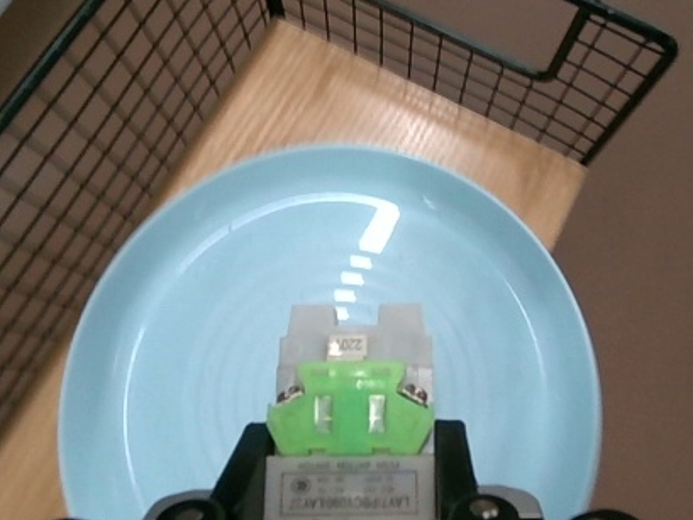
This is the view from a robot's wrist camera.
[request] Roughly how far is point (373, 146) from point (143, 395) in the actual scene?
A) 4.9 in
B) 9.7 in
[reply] A
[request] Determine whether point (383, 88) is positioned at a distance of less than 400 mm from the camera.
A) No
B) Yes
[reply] B
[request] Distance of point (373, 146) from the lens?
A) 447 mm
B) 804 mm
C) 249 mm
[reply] C
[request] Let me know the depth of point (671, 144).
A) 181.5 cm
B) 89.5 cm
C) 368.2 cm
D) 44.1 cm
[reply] D
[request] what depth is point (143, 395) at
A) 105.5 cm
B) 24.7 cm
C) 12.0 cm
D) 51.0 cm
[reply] B
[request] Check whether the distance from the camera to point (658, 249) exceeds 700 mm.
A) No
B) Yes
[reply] A
